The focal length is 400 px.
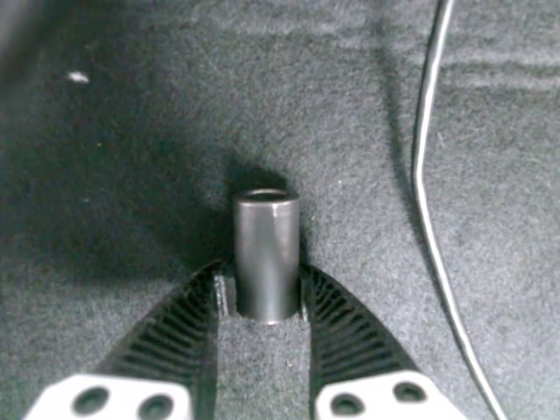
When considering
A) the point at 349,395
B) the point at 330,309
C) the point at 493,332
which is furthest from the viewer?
the point at 493,332

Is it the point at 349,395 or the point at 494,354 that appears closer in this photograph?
the point at 349,395

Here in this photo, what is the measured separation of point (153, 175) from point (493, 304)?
0.12 m

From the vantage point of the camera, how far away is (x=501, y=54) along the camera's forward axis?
0.12 meters

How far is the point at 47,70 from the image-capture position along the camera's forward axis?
0.379ft

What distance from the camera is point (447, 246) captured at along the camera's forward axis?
0.415 ft

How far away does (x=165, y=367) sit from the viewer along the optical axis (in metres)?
0.08

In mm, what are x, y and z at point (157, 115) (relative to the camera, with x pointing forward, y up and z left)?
(118, 26, 35)

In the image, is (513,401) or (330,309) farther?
(513,401)

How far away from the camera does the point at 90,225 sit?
0.406ft

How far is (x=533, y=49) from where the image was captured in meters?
0.12

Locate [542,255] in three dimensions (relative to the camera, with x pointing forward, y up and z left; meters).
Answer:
(0.128, -0.016, -0.085)

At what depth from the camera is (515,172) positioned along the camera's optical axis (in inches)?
4.82

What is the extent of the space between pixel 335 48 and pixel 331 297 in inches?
2.78

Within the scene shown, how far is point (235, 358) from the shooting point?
0.13 m

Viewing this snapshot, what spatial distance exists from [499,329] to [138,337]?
0.12 metres

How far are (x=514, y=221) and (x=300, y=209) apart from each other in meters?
0.07

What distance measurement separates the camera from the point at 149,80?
0.12 metres

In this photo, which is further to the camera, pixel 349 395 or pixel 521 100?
pixel 521 100

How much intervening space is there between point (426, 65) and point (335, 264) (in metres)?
0.07

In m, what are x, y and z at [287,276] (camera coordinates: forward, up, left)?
(0.112, -0.021, -0.003)

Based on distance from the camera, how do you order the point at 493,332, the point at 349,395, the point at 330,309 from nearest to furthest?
the point at 349,395, the point at 330,309, the point at 493,332

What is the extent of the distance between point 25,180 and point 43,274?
3.0 cm
